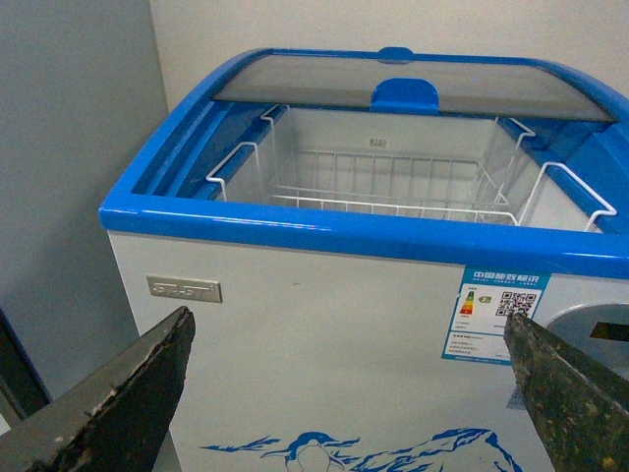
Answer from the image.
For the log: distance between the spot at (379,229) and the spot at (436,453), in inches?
~11.4 in
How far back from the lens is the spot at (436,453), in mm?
~430 mm
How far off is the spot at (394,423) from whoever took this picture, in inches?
~16.1 in
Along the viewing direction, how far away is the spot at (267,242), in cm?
~31.1 cm
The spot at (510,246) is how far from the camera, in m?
~0.288 m
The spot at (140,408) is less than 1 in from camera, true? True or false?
False
